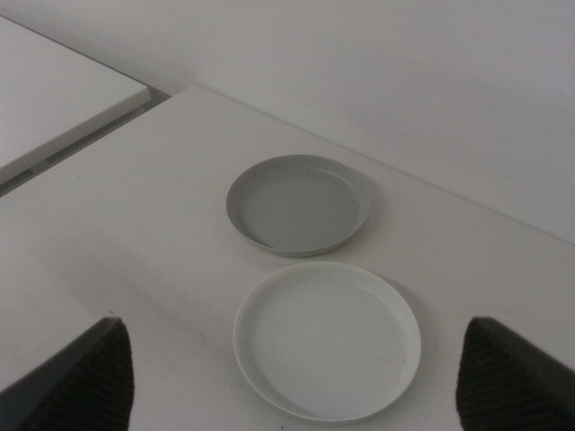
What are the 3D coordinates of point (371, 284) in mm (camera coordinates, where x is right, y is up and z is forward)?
(93, -76, 602)

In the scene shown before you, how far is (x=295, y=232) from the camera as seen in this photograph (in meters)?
0.676

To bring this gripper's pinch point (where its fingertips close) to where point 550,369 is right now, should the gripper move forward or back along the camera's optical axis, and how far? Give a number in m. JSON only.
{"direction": "back", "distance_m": 0.024}

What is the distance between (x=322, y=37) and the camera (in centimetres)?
71.6

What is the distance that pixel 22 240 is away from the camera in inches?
26.30

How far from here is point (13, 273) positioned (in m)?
0.627

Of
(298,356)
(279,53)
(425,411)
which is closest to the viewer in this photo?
(425,411)

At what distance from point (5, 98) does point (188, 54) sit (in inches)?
12.88

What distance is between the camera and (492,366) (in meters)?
0.105

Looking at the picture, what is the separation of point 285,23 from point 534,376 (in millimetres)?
712

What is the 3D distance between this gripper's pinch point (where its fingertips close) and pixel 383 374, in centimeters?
43.6

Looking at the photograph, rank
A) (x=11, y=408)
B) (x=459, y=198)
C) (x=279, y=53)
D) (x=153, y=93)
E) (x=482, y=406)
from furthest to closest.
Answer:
1. (x=153, y=93)
2. (x=279, y=53)
3. (x=459, y=198)
4. (x=482, y=406)
5. (x=11, y=408)

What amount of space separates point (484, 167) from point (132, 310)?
45.2 centimetres

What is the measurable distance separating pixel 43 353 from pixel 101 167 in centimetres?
31.5

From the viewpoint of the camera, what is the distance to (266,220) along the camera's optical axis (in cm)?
69.3

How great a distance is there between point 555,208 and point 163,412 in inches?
19.38

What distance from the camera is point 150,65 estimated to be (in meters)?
0.992

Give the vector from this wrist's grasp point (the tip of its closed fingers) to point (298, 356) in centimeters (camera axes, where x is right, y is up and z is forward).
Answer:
(1.0, -10.8, 42.4)

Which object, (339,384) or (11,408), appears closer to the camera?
(11,408)

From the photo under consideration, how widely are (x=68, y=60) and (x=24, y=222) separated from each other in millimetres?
450

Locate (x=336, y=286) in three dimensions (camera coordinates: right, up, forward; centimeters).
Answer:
(5.4, -8.0, 60.9)

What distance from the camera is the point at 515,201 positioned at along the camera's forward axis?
68.0 centimetres

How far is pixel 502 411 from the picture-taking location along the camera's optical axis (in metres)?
0.101

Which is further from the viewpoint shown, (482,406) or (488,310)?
(488,310)

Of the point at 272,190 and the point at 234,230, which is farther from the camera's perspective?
the point at 272,190

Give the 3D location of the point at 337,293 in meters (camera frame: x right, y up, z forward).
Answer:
(0.055, -0.087, 0.601)

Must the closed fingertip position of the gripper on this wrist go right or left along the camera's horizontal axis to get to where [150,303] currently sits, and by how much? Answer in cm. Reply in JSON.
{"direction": "left", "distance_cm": 15.4}
